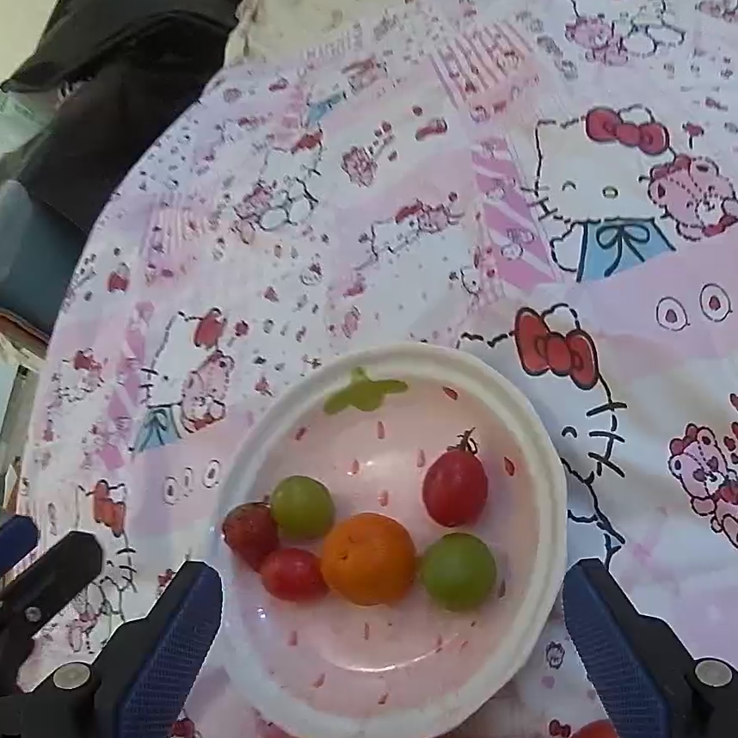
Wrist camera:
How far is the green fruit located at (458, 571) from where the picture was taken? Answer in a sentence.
The green fruit located at (458, 571) appears at a camera distance of 21.0 cm.
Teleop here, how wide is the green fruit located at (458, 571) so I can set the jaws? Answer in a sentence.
The true width of the green fruit located at (458, 571) is 3.2 cm.
